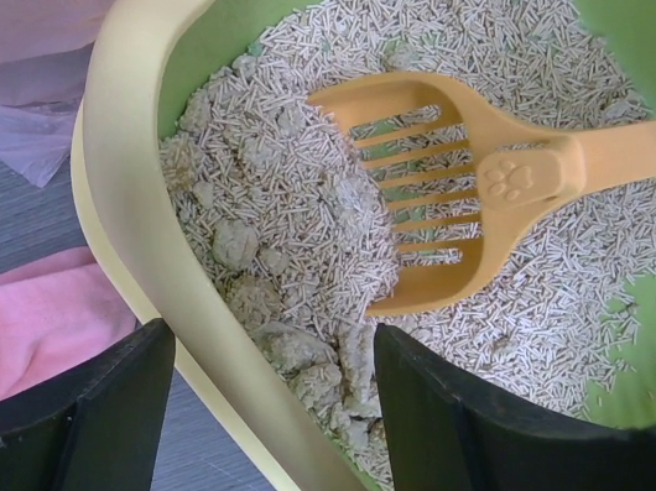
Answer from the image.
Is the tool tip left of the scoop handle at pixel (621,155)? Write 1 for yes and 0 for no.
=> 1
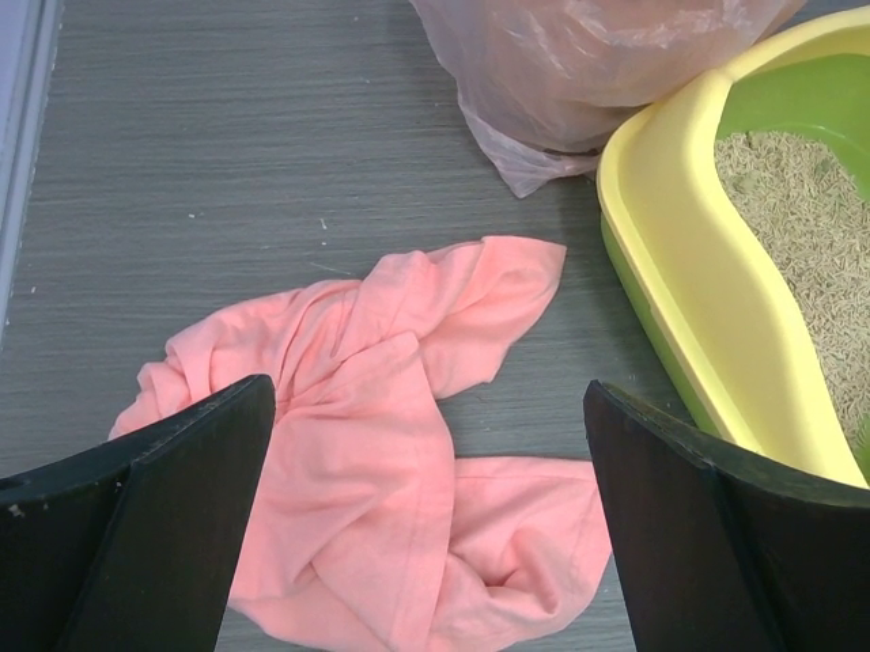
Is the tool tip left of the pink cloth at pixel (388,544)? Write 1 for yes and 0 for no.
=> 0
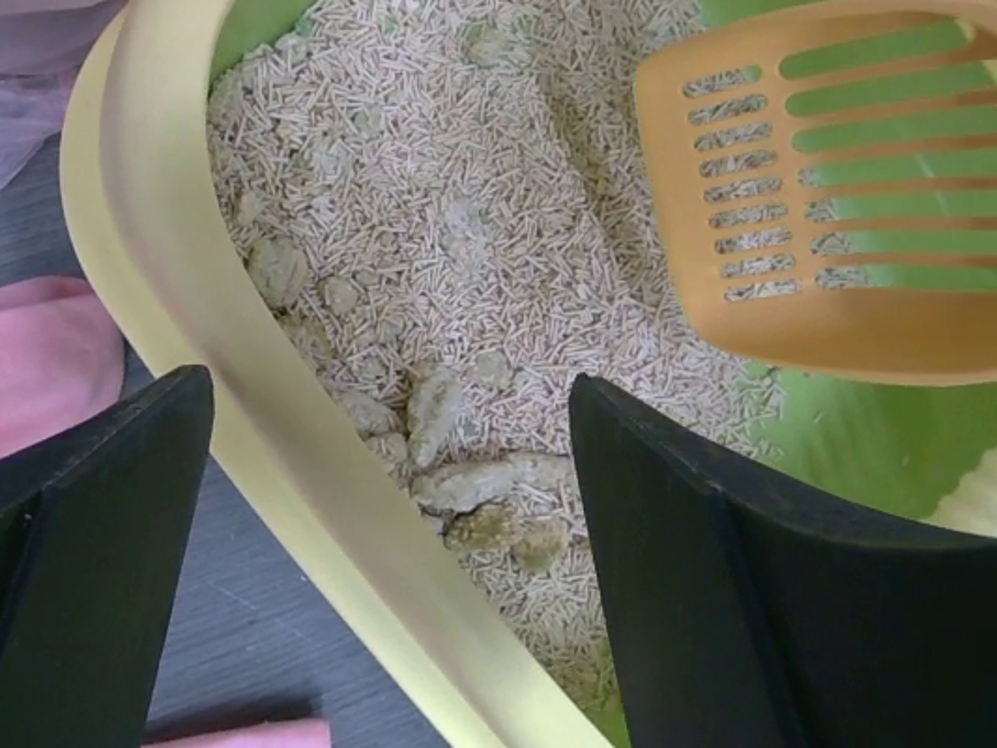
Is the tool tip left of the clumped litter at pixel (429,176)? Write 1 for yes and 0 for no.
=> 1
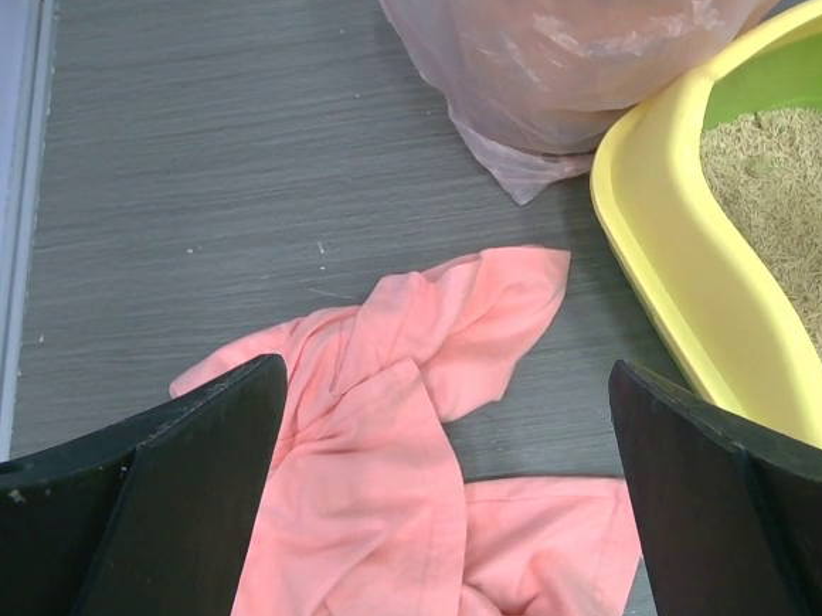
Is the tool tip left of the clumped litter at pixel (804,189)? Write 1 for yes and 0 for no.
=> 1
